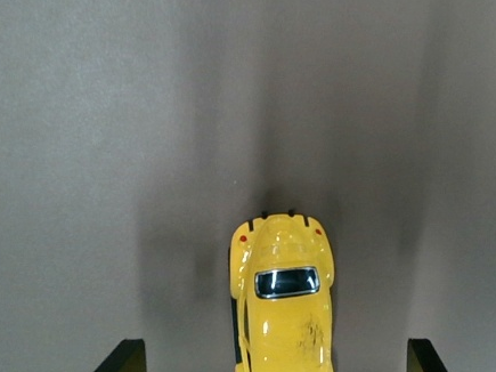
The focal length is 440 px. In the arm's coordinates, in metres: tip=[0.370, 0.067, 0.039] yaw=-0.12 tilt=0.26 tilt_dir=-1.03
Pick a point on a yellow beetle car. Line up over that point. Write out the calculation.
Yellow beetle car: pixel (281, 256)
Going straight down, the gripper lands at: (273, 319)
Gap right in the picture ≈ 0.005 m
Gap up in the picture ≈ 0.024 m
Picture right, in the arm's axes = (cos(yaw), sin(yaw)) = (cos(-0.12), sin(-0.12)) = (0.993, -0.120)
Picture up, in the arm's axes = (-sin(yaw), cos(yaw)) = (0.120, 0.993)
Move = gap right × picture right + gap up × picture up = 0.005 × (0.993, -0.120) + 0.024 × (0.120, 0.993) = (0.008, 0.023) m
Target = tip + move = (0.370, 0.067) + (0.008, 0.023) = (0.378, 0.090) m
Length of the move = √(0.008² + 0.023²) = 0.024 m
Already lined up (within 0.02 m)? 0.024 ≥ 0.02, so no
